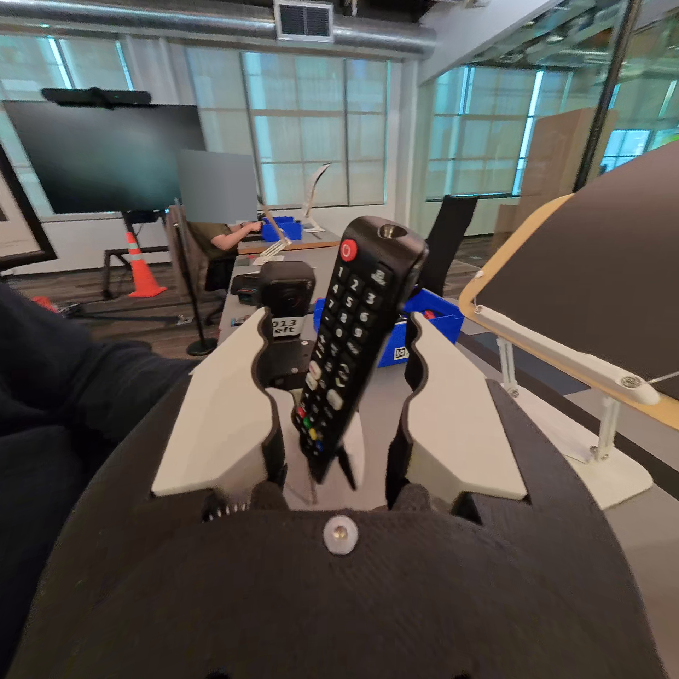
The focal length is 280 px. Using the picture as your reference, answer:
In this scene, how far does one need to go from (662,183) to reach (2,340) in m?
0.768

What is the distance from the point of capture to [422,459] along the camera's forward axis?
68 millimetres

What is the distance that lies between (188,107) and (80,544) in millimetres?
4054

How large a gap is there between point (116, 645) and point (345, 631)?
31 mm

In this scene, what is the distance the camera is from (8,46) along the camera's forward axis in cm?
330.8

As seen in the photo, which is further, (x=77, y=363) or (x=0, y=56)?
(x=0, y=56)

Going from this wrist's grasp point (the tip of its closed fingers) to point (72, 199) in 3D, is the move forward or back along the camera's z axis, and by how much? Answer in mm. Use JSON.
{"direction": "forward", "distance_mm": 2851}

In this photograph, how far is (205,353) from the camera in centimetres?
210.8

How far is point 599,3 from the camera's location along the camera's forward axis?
3.111m

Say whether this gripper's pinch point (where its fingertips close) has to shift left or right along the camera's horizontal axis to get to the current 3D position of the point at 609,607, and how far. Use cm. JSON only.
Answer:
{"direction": "right", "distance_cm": 4.2}

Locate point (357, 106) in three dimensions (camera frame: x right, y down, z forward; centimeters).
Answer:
(28.4, -377.4, 461.6)

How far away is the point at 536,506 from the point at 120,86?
5669 mm

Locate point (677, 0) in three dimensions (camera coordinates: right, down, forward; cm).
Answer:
(312.3, -313.6, 263.6)

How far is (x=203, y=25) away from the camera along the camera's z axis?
3.263m

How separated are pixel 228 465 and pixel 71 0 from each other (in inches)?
205.63

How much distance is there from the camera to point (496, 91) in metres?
4.699

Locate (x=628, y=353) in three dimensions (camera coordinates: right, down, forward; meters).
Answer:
(0.280, 0.014, 0.276)

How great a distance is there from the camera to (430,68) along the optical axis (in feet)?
13.304

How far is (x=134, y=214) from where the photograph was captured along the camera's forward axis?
327.6cm

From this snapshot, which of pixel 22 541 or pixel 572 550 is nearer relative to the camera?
pixel 572 550

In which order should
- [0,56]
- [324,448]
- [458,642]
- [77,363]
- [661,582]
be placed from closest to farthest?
[458,642] → [324,448] → [661,582] → [77,363] → [0,56]

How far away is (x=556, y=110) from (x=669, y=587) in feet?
23.048

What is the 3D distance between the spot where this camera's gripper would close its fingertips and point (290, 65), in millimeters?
5747

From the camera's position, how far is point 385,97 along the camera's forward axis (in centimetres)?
464.8

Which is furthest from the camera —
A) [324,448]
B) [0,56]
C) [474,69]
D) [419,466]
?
[474,69]

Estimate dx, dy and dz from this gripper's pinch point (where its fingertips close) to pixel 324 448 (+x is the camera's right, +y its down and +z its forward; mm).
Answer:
(-10, 82, 22)
